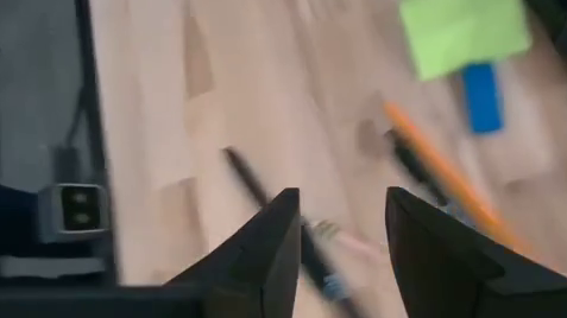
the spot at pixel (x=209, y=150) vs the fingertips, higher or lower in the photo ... higher
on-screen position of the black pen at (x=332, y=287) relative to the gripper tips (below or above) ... below
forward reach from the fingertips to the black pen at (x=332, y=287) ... 119 mm
